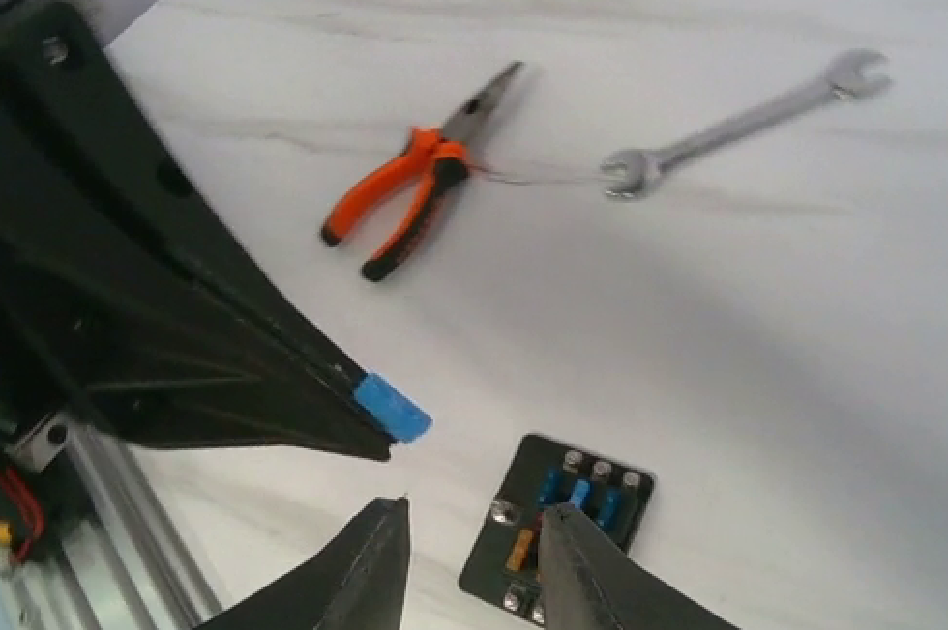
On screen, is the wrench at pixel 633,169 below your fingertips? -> No.
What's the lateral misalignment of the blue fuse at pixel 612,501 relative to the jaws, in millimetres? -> 62 mm to the right.
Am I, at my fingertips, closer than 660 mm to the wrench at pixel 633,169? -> Yes.
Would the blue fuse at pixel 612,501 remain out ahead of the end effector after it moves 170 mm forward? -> No.
